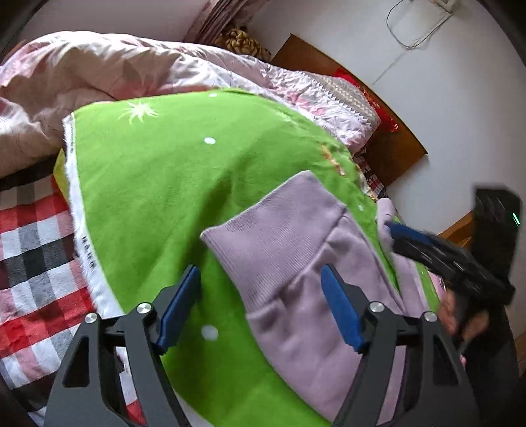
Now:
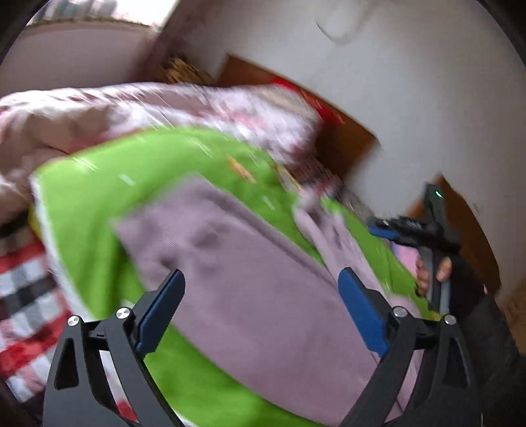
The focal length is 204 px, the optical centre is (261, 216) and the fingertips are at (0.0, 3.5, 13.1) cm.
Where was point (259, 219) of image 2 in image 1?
[360, 228]
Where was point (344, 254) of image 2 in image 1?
[412, 275]
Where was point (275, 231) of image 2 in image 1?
[370, 244]
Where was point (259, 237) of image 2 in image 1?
[367, 251]
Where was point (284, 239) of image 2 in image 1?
[376, 254]
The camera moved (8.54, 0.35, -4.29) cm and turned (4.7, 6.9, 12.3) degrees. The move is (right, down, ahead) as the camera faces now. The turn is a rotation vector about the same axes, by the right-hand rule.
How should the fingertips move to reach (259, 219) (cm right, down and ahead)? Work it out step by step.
Match in image 1: (360, 228)
Lens distortion: too large to triangulate
Depth by eye ~ 26.0 cm
Right of the camera = (x - centre x) * depth / focal length = (259 - 261) * 26.0 / 204 = -0.3 cm
Down from the camera = (y - centre y) * depth / focal length = (219 - 216) * 26.0 / 204 = 0.4 cm
Offset = (right, down, depth) - fingertips = (-0.3, 0.4, 26.0) - (0.0, 3.5, 13.1) = (-0.3, -3.1, 12.9) cm
Is that point where the fingertips would close? no
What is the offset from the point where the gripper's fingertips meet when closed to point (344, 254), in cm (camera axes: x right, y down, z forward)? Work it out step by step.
Match in image 1: (412, 275)
Lens distortion: too large to triangulate
Depth by eye ~ 33.7 cm
Right of the camera ~ 14.7 cm
Down from the camera ~ 6.8 cm
Offset = (right, down, depth) - fingertips = (14.7, 6.8, 33.7) - (0.0, 3.5, 13.1) = (14.7, 3.3, 20.6) cm
Is that point where the fingertips would close? no
